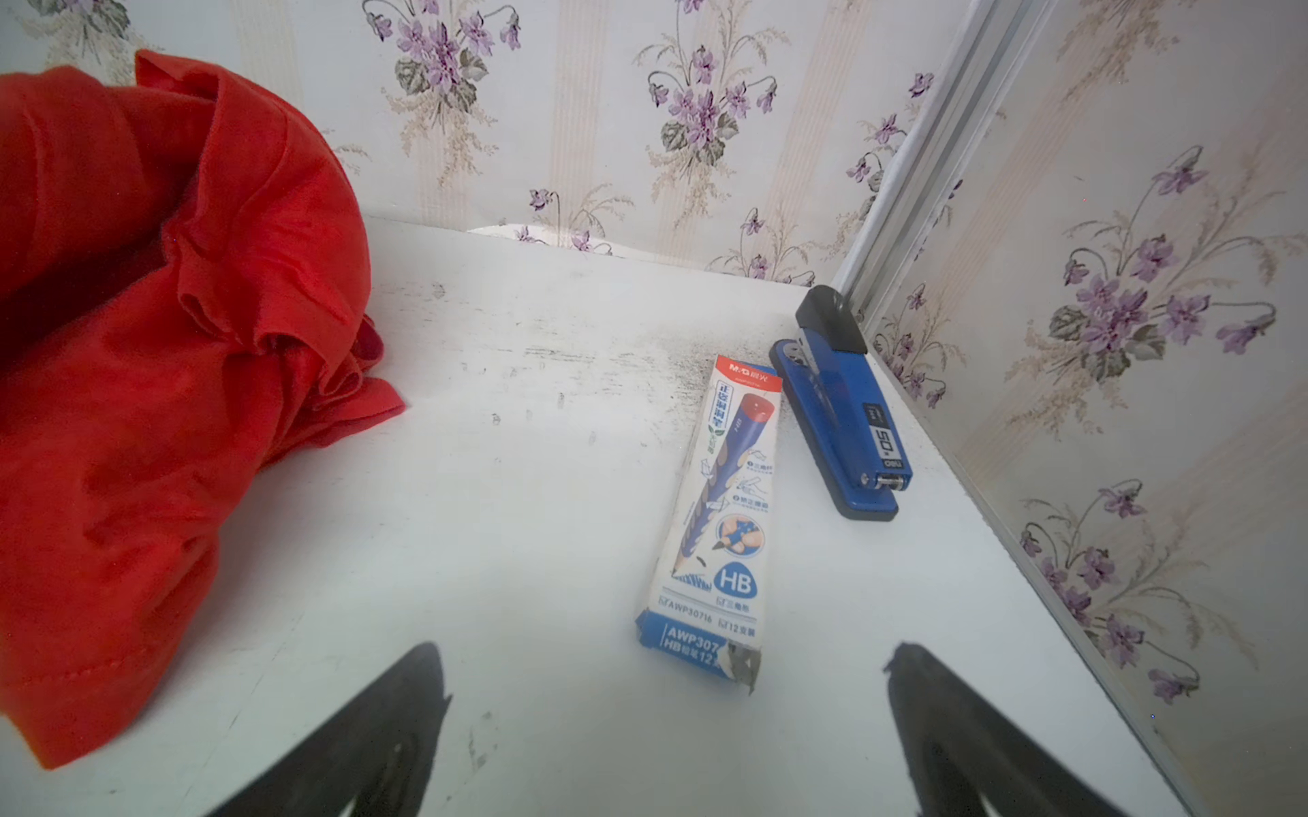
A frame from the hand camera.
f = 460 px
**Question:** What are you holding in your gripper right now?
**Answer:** I'm not holding anything; my gripper is open and empty.

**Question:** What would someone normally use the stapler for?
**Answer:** It is normally used to fasten sheets of paper together with staples.

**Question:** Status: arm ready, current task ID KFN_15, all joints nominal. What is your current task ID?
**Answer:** KFN_15

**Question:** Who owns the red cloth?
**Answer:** I can't tell who owns the red cloth from what I see.

**Question:** In this image, is the blue stapler @ <842, 404> narrower than 3 inches? True or false?
**Answer:** true

